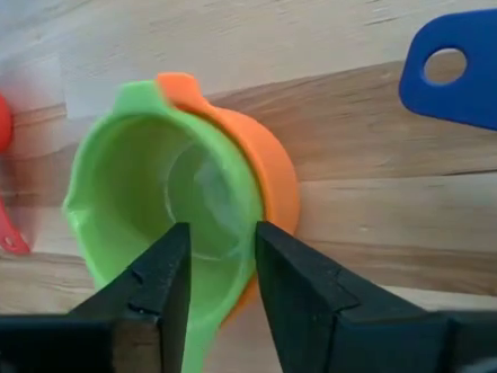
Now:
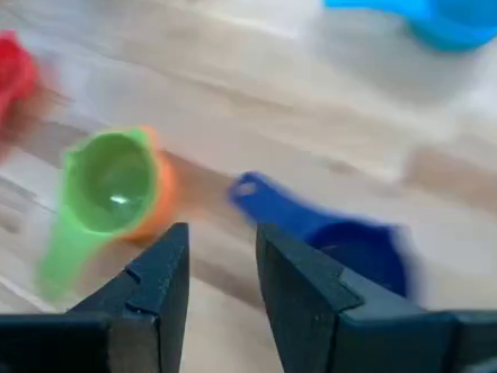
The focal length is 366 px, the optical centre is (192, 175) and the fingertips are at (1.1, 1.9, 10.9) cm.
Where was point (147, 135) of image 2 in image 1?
[161, 90]
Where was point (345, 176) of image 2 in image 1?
out of view
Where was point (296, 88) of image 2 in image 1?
out of view
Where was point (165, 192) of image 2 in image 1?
[254, 159]
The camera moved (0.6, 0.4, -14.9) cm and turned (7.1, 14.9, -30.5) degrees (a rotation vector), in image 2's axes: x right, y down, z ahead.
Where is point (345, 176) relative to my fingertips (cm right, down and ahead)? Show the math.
Match in image 1: out of view, so can't triangulate
Depth: about 28.8 cm
Right of the camera = (x - centre x) * depth / focal length = (345 - 192) * 28.8 / 366 = 12.0 cm
Down from the camera = (y - centre y) * depth / focal length = (176 - 175) * 28.8 / 366 = 0.1 cm
Offset = (right, down, depth) - fingertips = (12.0, 0.1, 28.8) - (1.1, 1.9, 10.9) = (10.9, -1.8, 17.9) cm
Between the fingers? no
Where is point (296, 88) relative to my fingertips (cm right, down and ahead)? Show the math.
Match in image 1: out of view, so can't triangulate
Depth: about 31.3 cm
Right of the camera = (x - centre x) * depth / focal length = (296 - 192) * 31.3 / 366 = 8.9 cm
Down from the camera = (y - centre y) * depth / focal length = (88 - 175) * 31.3 / 366 = -7.4 cm
Offset = (right, down, depth) - fingertips = (8.9, -7.4, 31.3) - (1.1, 1.9, 10.9) = (7.8, -9.3, 20.4) cm
Between the fingers? no
